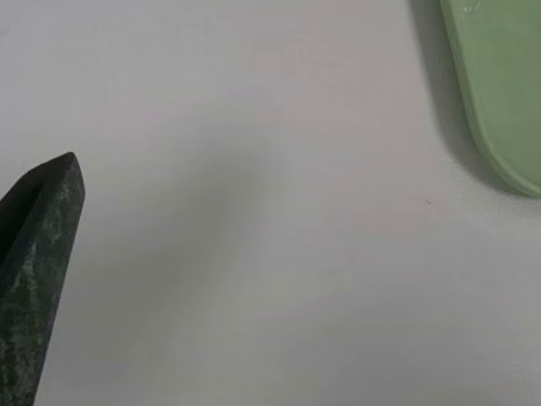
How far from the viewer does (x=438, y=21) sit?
237mm

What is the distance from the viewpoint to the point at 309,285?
0.225 metres

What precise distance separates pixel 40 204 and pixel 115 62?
130 millimetres

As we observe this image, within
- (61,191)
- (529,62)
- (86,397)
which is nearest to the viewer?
(61,191)

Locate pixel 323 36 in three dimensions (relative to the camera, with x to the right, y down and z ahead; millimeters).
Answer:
(18, -56, 233)

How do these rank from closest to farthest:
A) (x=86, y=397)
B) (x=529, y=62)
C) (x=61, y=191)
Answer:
(x=61, y=191) < (x=86, y=397) < (x=529, y=62)

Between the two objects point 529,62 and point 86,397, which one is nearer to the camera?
point 86,397

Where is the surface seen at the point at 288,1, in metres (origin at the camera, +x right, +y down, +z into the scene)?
(0.006, -0.067, 0.233)

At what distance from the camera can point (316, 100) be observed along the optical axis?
0.231 metres

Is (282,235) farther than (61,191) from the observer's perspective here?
Yes

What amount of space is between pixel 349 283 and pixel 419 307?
0.97 inches

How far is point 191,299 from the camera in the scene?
22.1cm

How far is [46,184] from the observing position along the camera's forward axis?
11.0cm

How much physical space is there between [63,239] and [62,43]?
0.420 feet

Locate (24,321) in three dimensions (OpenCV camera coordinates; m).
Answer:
(-0.033, 0.016, 0.094)

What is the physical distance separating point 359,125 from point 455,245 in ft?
0.168

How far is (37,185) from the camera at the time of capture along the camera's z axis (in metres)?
0.109

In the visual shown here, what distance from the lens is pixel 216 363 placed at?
0.723 feet

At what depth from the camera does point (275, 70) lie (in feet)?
0.755

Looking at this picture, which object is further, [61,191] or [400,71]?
[400,71]

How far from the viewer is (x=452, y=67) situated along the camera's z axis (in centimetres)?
23.7

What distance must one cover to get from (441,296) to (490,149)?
0.166 ft

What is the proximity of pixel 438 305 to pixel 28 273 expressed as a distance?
6.36 inches
